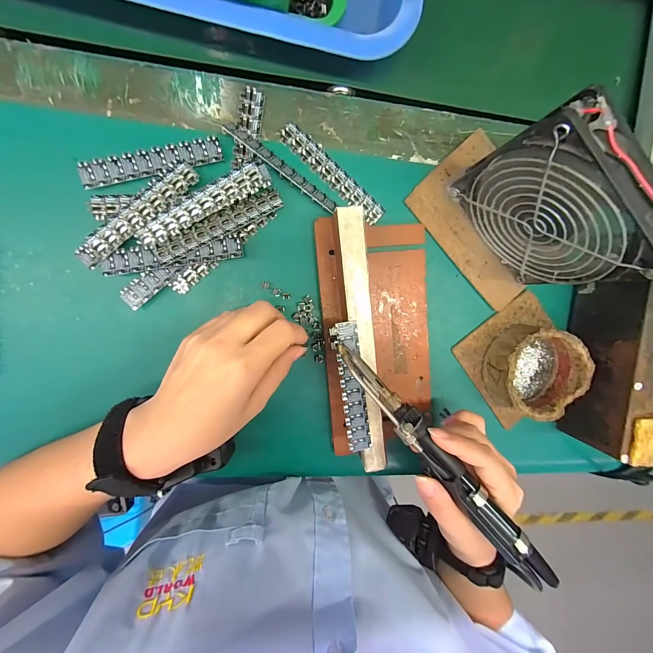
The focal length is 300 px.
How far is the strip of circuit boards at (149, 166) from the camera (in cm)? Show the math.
Edges: (79, 177), (221, 147)
True size ≈ 11.6 cm
Apparent size = √((221 − 79)² + (177 − 147)²) = 145 px
Distance from the camera = focal length × true size / apparent size = 300 × 11.6 / 145 = 24.0 cm
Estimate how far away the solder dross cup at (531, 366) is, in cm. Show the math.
Edges: (481, 371), (594, 371)
True size ≈ 10.8 cm
Apparent size = 594 − 481 = 113 px
Distance from the camera = focal length × true size / apparent size = 300 × 10.8 / 113 = 28.7 cm
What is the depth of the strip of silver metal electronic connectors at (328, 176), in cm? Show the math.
Edges: (283, 127), (379, 219)
True size ≈ 11.6 cm
Apparent size = √((379 − 283)² + (219 − 127)²) = 133 px
Distance from the camera = focal length × true size / apparent size = 300 × 11.6 / 133 = 26.2 cm
